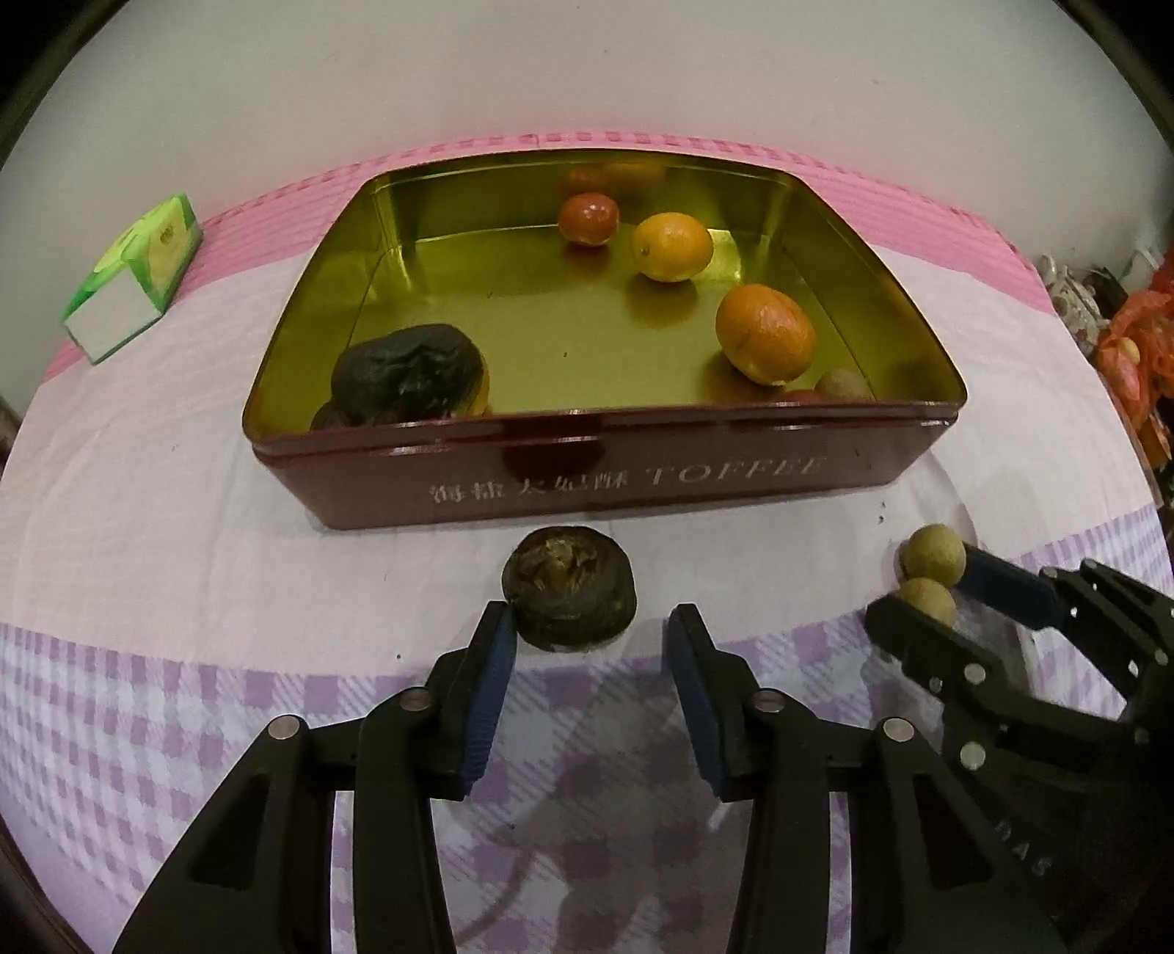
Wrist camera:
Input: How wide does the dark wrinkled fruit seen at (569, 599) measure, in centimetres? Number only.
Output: 3.4
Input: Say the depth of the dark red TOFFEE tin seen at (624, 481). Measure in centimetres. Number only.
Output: 12.7
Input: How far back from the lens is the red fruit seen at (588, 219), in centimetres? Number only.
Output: 19.0
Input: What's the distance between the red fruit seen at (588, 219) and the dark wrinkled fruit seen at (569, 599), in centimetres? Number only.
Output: 17.9
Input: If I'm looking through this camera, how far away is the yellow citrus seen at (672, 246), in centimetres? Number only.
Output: 17.4
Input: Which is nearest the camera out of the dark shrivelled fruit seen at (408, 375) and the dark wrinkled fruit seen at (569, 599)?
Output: dark shrivelled fruit
